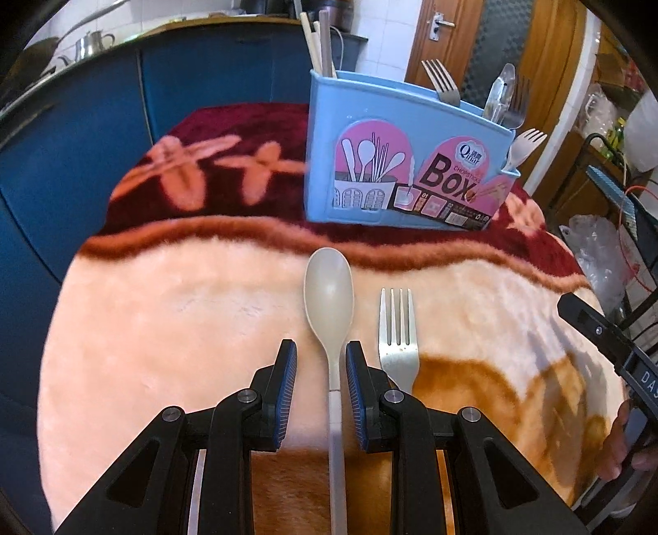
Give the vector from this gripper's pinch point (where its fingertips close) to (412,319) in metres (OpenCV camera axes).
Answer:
(0.054, -0.012, 0.015)

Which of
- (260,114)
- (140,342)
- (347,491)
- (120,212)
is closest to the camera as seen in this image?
(347,491)

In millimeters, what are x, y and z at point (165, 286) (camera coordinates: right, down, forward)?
(-100, 3, 139)

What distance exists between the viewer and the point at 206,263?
0.496 feet

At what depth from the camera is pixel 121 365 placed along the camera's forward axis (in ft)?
0.348

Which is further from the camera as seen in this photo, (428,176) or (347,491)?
(428,176)

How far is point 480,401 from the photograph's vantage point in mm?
118

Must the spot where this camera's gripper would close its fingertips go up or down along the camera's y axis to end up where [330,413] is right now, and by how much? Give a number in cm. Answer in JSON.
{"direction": "down", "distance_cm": 2.5}

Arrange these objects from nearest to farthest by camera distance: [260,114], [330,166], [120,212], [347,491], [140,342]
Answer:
[347,491], [140,342], [330,166], [120,212], [260,114]

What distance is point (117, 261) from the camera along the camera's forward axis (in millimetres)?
144

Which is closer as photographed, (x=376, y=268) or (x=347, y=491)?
(x=347, y=491)

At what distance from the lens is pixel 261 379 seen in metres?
0.091

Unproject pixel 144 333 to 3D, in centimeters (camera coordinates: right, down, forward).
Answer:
(-10.5, 3.0, 12.0)

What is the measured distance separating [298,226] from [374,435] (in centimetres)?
14.7

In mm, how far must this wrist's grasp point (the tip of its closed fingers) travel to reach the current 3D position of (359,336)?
21

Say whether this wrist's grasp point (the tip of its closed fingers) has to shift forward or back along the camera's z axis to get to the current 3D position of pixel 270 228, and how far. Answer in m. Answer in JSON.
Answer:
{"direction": "forward", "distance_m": 0.044}

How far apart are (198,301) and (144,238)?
0.266ft

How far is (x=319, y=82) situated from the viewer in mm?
111

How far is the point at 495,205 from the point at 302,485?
26.1cm

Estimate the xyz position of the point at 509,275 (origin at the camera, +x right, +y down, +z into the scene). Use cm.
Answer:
(16.3, -0.5, 18.0)

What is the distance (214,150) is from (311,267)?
207mm

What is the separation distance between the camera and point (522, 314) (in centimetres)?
15.8

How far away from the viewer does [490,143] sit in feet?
0.440

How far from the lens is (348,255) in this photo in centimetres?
16.9

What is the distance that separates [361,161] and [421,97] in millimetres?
59

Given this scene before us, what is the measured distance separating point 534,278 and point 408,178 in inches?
6.42
